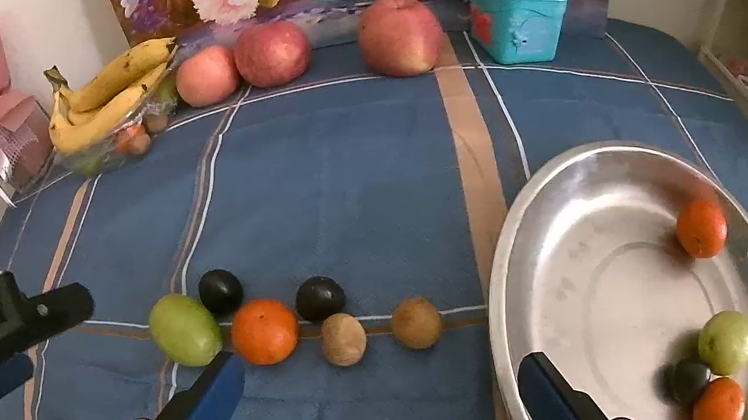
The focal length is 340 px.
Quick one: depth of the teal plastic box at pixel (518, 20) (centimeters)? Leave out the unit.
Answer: 22.3
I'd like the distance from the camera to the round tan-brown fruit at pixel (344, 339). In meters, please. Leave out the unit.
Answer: 0.159
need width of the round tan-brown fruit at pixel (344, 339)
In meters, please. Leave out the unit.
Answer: 0.022
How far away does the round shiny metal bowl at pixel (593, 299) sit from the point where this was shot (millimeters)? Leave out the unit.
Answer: 165
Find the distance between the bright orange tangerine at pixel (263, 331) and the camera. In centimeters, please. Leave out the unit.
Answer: 16.0
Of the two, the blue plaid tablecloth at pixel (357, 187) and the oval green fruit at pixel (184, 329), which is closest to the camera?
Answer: oval green fruit
